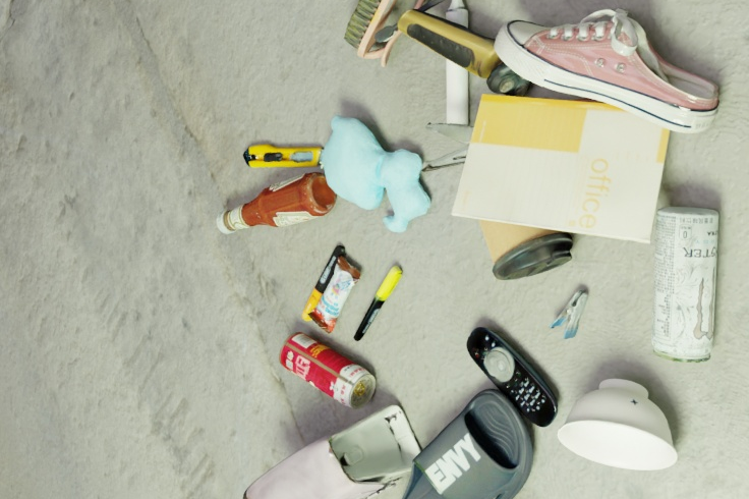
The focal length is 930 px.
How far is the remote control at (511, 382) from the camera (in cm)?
106.7
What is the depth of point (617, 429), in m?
0.924
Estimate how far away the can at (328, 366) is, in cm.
123.6
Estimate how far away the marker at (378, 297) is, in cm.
119.8
